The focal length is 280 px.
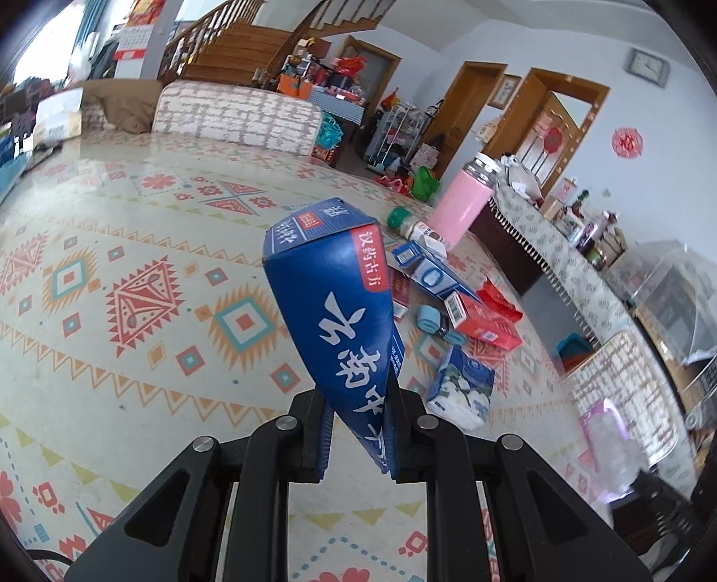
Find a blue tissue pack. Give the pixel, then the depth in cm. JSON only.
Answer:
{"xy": [461, 387], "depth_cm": 21.9}

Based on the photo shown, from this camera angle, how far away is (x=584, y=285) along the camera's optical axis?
2.849ft

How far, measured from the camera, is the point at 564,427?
0.897ft

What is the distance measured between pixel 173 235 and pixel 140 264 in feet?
0.183

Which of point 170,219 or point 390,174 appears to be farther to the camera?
point 390,174

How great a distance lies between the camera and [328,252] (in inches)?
2.74

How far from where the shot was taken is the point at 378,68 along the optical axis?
11.514ft

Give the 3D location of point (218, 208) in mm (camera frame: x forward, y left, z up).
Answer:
(302, 174, 113)

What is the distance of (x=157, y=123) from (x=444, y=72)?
4.697m

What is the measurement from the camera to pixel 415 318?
306mm

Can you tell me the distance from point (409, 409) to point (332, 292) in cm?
4.9

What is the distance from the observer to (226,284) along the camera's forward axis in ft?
0.750

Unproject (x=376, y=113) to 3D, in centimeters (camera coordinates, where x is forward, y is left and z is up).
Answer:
(368.2, -30.6, 295.4)

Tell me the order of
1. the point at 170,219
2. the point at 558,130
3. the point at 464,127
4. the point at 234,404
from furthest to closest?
the point at 464,127 → the point at 558,130 → the point at 170,219 → the point at 234,404

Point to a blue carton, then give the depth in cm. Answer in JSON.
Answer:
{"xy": [334, 305], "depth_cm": 7.4}

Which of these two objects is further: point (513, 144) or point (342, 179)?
point (513, 144)

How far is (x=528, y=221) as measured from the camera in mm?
1190

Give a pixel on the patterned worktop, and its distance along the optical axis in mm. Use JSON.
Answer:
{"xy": [134, 340], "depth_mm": 152}

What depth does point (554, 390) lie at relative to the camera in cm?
32.6

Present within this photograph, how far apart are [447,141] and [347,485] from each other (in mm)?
3894
